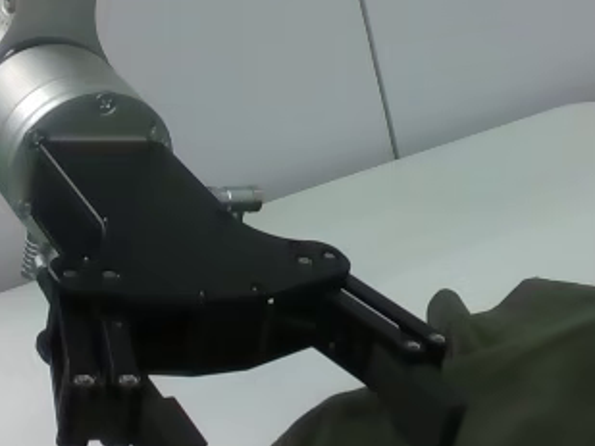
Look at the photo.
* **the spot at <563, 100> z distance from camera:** 941 mm
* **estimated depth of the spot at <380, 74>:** 893 mm
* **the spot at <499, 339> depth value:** 582 mm
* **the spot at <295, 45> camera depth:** 867 mm
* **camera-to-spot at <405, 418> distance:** 309 mm
